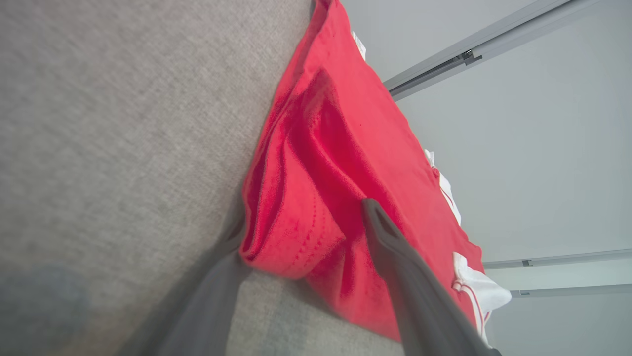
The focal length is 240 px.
Of the bunched red hem located at <291, 233> and the surface at <455, 82>, the shallower in depth is the bunched red hem located at <291, 233>.
Of the surface at <68, 59> and the surface at <307, 233>, the shallower in depth is the surface at <68, 59>.
Of the surface at <504, 246> and the surface at <186, 141>, the shallower in depth is the surface at <186, 141>.
